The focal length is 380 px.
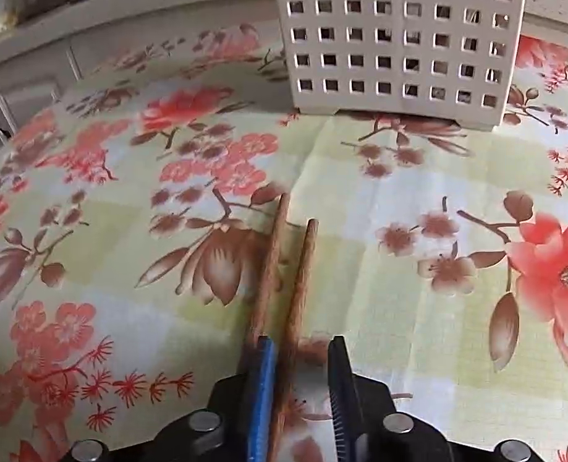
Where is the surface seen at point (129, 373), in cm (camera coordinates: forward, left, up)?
(13.8, 6.3, -5.7)

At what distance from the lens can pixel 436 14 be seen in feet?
0.589

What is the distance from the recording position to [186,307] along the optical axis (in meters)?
0.157

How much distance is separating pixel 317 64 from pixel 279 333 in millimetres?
167

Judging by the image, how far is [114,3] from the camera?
395 millimetres

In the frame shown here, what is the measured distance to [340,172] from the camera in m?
0.206

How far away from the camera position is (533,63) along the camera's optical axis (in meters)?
0.299

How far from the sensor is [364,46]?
0.205 meters

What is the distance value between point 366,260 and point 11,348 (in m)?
0.182

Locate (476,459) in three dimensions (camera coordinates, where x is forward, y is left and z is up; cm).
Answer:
(6.6, -4.3, -5.0)

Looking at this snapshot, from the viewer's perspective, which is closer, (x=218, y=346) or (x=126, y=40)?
(x=218, y=346)

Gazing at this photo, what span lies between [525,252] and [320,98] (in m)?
0.158

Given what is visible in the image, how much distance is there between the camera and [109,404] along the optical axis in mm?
129

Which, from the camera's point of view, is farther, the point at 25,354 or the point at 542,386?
the point at 25,354

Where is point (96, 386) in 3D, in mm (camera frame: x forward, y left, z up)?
(135, 79, -63)

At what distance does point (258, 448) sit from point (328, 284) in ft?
0.295

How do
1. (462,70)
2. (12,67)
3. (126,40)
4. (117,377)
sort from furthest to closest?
(12,67)
(126,40)
(462,70)
(117,377)

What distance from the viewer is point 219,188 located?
0.211m

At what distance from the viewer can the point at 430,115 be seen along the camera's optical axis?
0.226m

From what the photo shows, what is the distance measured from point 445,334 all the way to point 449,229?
0.056 metres

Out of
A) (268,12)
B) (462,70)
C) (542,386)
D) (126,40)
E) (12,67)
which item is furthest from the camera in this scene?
(12,67)

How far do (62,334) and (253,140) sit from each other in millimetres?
162

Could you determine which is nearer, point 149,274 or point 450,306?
point 450,306
